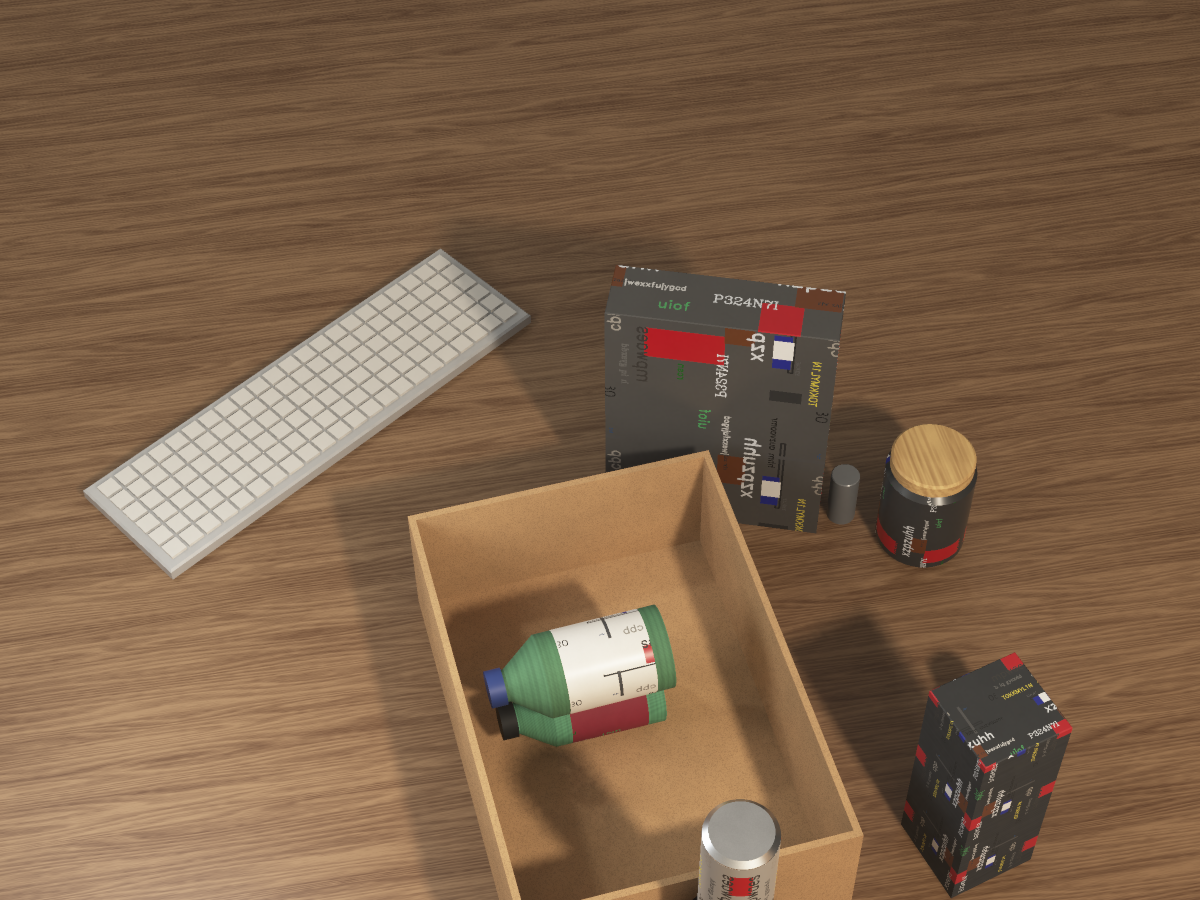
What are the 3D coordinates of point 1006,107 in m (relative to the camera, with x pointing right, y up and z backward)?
(0.434, 0.365, -2.194)

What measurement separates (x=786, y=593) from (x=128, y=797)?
0.580 m

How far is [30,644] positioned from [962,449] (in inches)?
32.03

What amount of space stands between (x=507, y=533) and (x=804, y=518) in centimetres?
27.0

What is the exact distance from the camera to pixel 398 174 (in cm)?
213.4

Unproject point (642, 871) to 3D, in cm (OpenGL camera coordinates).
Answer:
(3.3, -33.2, -161.9)

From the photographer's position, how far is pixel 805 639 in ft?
5.778

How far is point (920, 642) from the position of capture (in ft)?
5.769

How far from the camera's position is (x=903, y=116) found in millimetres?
2186

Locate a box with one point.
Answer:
(984, 773)

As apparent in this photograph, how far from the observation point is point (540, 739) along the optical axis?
1.667 meters

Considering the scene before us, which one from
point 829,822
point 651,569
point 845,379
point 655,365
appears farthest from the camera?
point 845,379

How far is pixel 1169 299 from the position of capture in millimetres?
2013

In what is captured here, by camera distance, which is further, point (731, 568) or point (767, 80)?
point (767, 80)

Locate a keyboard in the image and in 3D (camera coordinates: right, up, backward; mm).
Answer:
(304,412), at (-274, 35, -1909)

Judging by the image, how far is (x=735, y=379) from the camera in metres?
1.693

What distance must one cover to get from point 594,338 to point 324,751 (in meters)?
0.511

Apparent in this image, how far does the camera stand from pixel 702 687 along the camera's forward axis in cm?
172.7

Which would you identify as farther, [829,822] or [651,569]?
[651,569]
